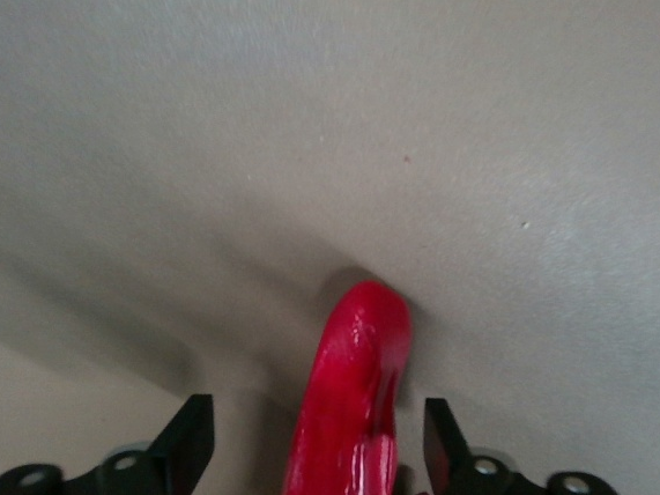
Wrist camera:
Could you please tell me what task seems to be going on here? The gripper seems to be positioned to pick up a glossy red object.
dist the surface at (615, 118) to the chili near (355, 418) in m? 0.121 meters
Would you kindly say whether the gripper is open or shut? The gripper is open, with its two jaws apart.
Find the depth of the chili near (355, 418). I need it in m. 0.129 meters
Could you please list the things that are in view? In view are a glossy red elongated object that looks like a chili, two black gripper jaws with metal screws, and a plain greyish-beige surface.
